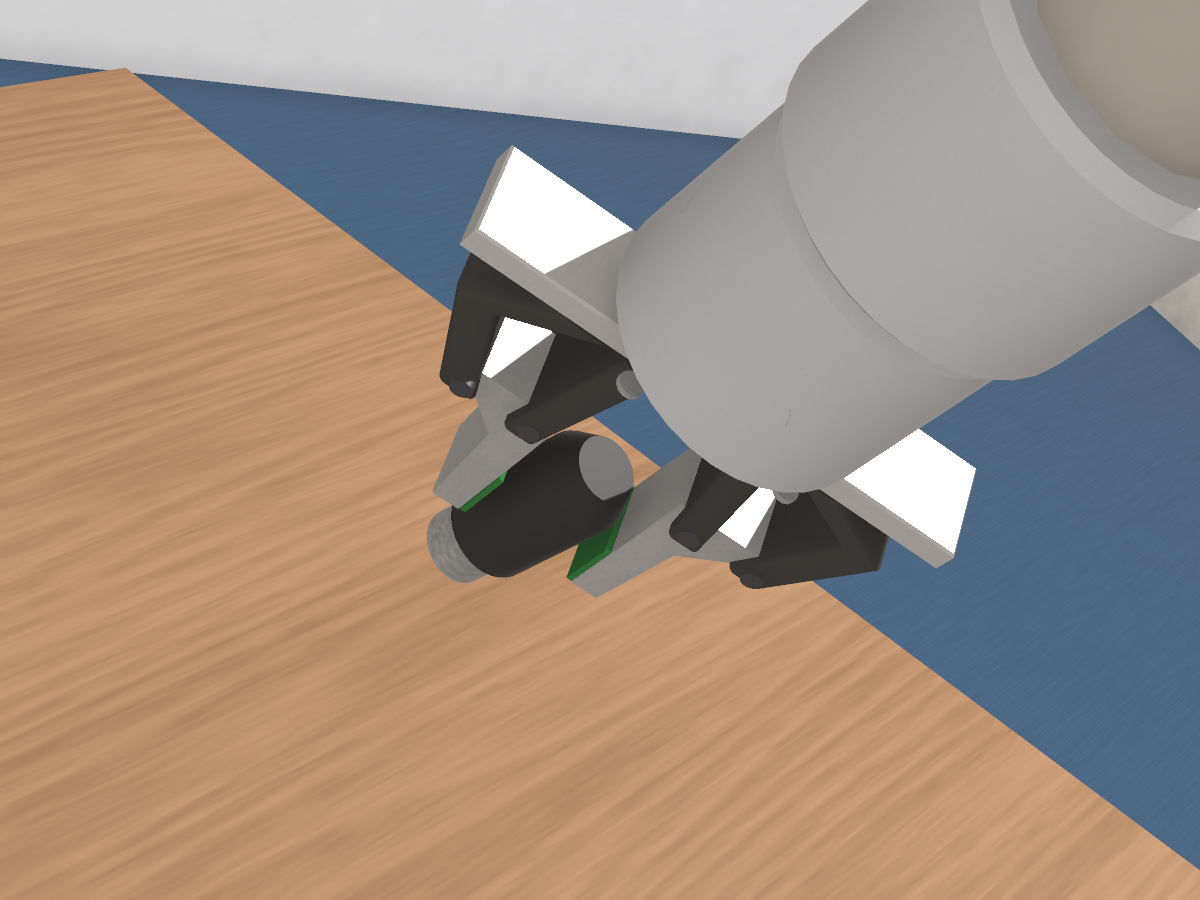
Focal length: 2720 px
[request] Please identify which of point (1128, 453) and point (611, 525) is nearest the camera.
[reply] point (611, 525)
[request] Checking: how far is the plug @ (535, 509) from my camera right now, in inches? Leave out the unit.
[reply] 20.3
[request] Compute the depth of point (591, 579) in camera coordinates. (Unit: inches) Leave out the unit.
[reply] 20.8
